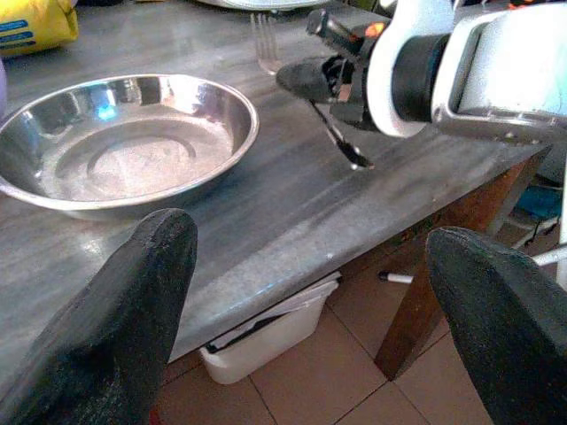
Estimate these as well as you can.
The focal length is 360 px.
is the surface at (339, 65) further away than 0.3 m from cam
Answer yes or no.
No.
